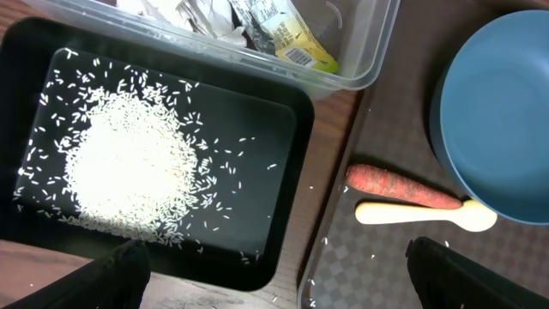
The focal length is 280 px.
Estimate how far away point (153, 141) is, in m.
0.274
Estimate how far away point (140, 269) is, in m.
0.093
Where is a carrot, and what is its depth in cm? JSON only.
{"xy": [371, 179], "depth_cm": 26.9}
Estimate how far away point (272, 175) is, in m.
0.285
